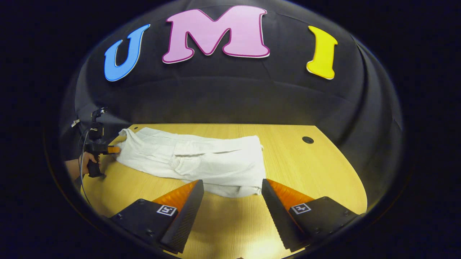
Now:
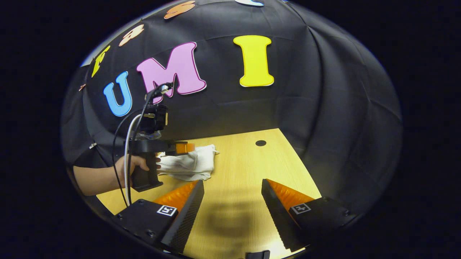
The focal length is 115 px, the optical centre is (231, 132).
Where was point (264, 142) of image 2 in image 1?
[311, 139]
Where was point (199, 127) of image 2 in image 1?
[234, 108]
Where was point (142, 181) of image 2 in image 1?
moved
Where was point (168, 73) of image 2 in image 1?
[217, 26]
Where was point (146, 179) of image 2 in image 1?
moved
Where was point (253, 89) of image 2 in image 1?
[314, 77]
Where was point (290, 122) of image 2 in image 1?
[329, 122]
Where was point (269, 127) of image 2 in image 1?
[307, 123]
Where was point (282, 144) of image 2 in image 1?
[328, 144]
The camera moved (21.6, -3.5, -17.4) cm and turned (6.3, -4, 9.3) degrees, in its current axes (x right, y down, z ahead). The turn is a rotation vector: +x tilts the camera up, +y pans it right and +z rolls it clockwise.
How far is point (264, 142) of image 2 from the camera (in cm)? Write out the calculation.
Same point in image 1: (311, 139)
Lens distortion: too large to triangulate
Depth ≈ 56.1 cm
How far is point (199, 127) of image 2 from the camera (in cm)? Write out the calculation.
Same point in image 1: (234, 108)
Lens distortion: small
With the camera's turn undone = (234, 108) rotated by (-6.3, 4, -9.3) degrees = (239, 120)
Parallax in x = 239 − 199 = 40 px
Pixels from centre = 239 − 231 = 8 px
Depth = (focal length × move right − pixels from centre × move ahead) ÷ parallax = (115 × 21.6 − 8 × (-17.4)) ÷ 40 = (2484 − (-139.2)) ÷ 40 = 2623.2 ÷ 40 = 65.6 cm
